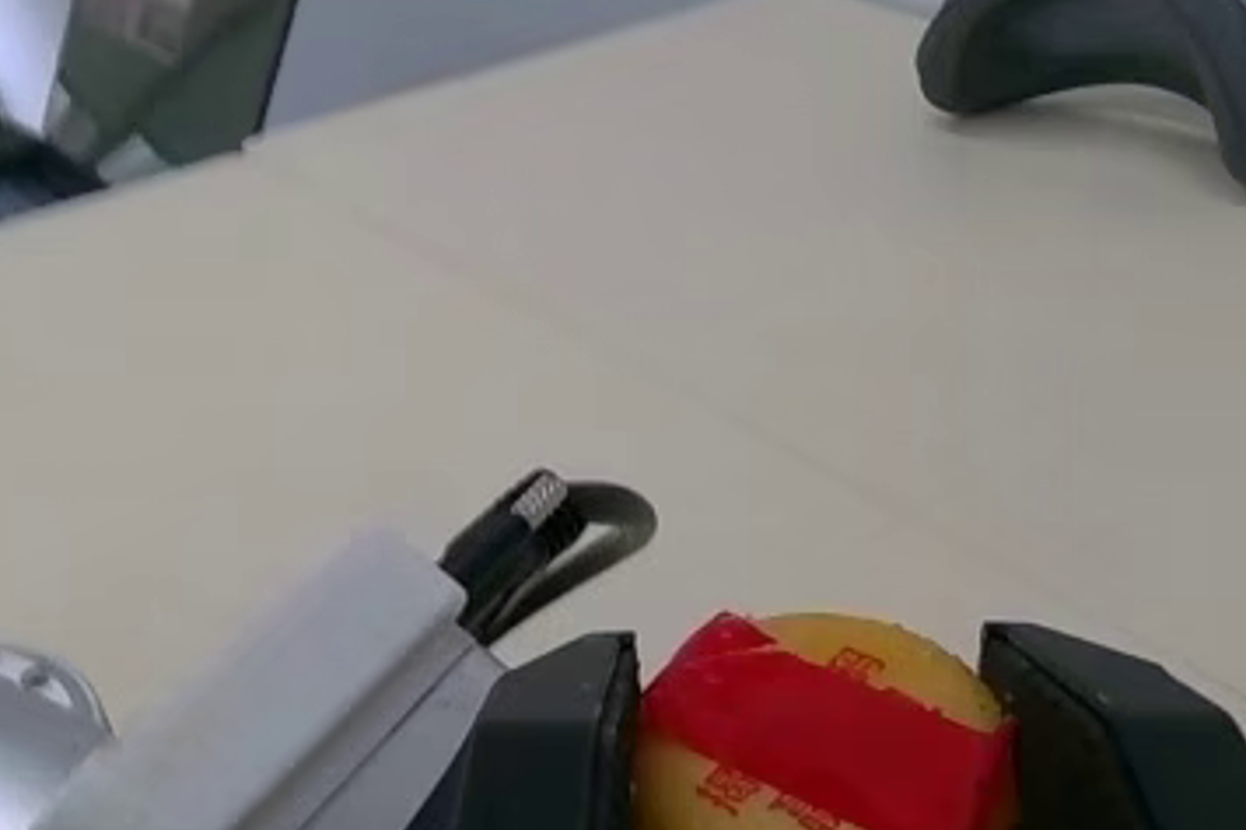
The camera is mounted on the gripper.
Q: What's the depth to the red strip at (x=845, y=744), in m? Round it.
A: 0.09 metres.
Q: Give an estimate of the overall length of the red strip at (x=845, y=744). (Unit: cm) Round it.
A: 2 centimetres.
